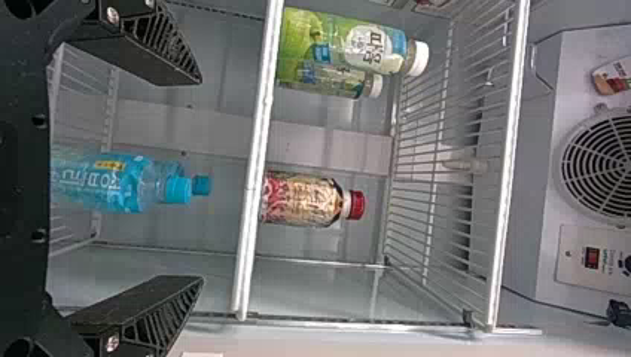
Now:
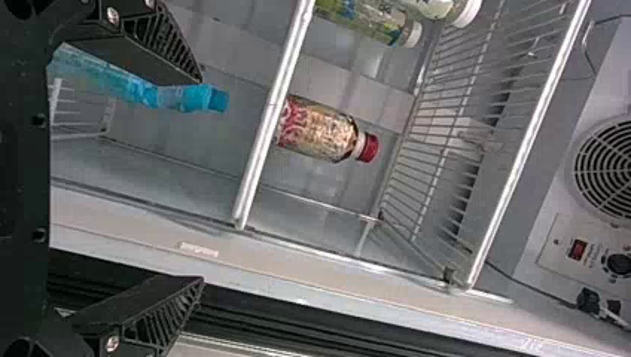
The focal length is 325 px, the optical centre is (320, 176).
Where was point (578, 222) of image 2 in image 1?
[583, 229]
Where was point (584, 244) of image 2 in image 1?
[596, 251]
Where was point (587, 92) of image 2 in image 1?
[551, 104]
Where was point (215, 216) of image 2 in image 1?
[214, 309]
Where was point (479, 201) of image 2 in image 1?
[481, 226]
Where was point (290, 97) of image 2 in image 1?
[269, 173]
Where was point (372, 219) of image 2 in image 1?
[380, 267]
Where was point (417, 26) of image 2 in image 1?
[377, 76]
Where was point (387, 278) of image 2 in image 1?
[407, 338]
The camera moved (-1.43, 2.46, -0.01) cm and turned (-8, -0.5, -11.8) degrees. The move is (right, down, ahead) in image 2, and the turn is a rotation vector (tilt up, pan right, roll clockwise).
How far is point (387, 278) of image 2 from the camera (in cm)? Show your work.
Match in image 1: (407, 338)
Lens distortion: small
With the camera's turn undone = (407, 338) rotated by (8, 0.5, 11.8) degrees = (376, 299)
Disparity in y = 299 - 278 = 21 px
Pixels from centre = 299 - 176 = 123 px
Depth = (focal length · move down - pixels from centre · move ahead) / disparity = (325 · 2.46 - 123 · (-0.01)) / 21 = (799.5 - (-1.23)) / 21 = 800.73 / 21 = 38.1 cm
